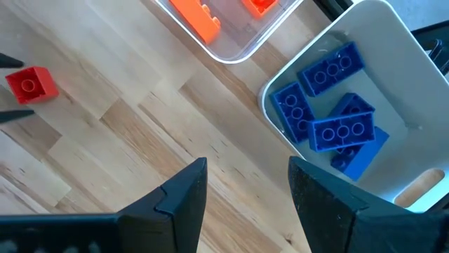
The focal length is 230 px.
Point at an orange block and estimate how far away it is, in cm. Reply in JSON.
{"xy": [195, 13], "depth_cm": 22.5}
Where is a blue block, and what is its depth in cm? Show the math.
Pixel: (321, 76)
Edge pixels: (304, 86), (358, 53)
Size in pixels = sqrt((358 - 304)^2 + (86 - 53)^2) = 63 px
Actual size: about 7.2 cm
Distance from the camera = focal length * actual size / size in pixels = 230 * 7.2 / 63 = 26.3 cm
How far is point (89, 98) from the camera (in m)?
0.268
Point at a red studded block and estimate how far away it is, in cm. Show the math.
Pixel: (30, 81)
Edge pixels: (26, 68), (38, 102)
Size in pixels = sqrt((38 - 26)^2 + (102 - 68)^2) = 36 px
Actual size: about 3.6 cm
Distance from the camera = focal length * actual size / size in pixels = 230 * 3.6 / 36 = 23.0 cm
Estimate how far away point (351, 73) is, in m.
0.258
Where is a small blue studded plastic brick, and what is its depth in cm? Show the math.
Pixel: (344, 131)
Edge pixels: (309, 137), (373, 126)
Size in pixels = sqrt((373 - 309)^2 + (137 - 126)^2) = 65 px
Actual size: about 6.9 cm
Distance from the camera = focal length * actual size / size in pixels = 230 * 6.9 / 65 = 24.4 cm
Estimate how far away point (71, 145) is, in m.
0.274
